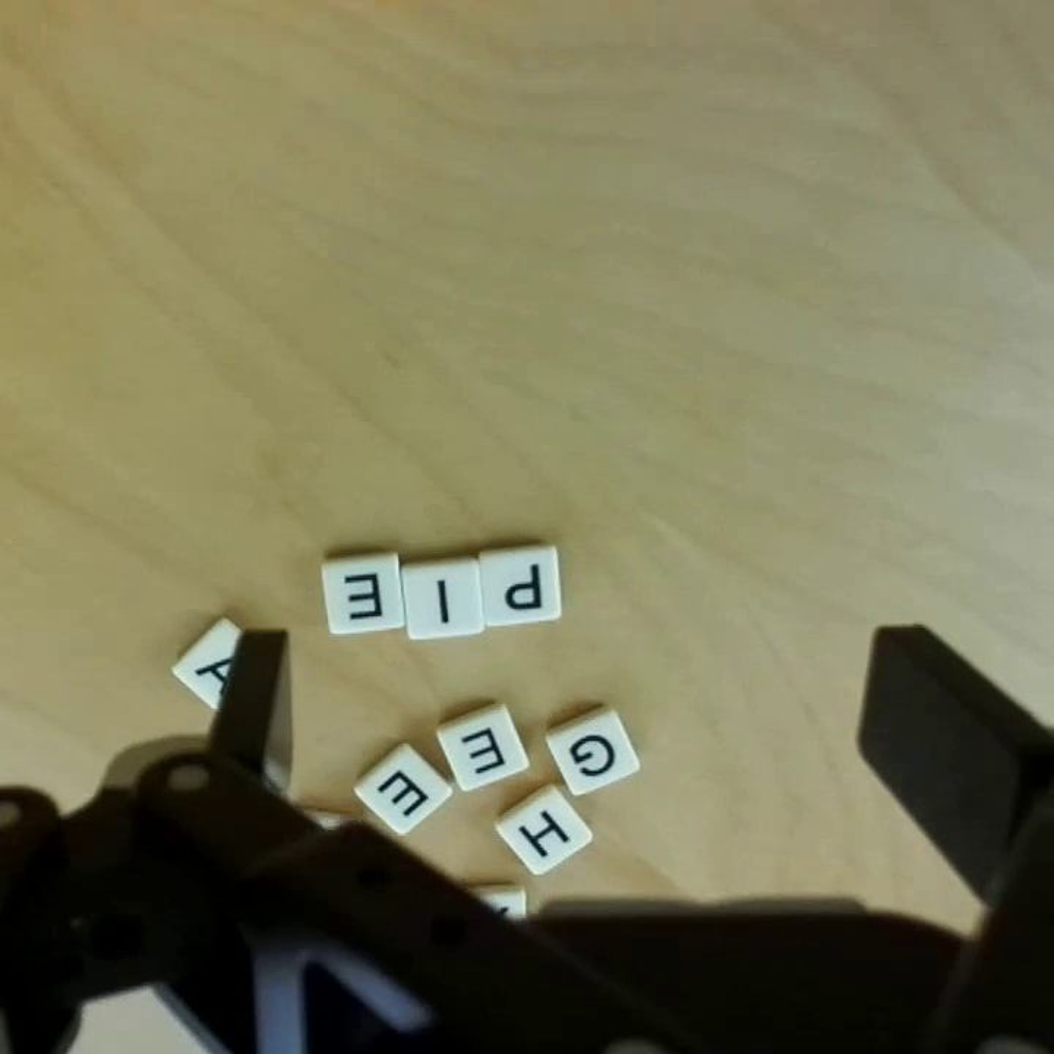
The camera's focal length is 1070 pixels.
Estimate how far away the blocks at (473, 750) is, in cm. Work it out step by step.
True span ≈ 1.9 cm
Opposite edges: (447, 762), (517, 733)
Span in the image = √((517 − 447)² + (762 − 733)²) = 76 px
Distance = focal length × true span / span in the image = 1070 × 1.9 / 76 = 26.8 cm
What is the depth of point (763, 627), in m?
0.264
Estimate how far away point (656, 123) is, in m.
0.230
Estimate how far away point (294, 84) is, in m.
0.229
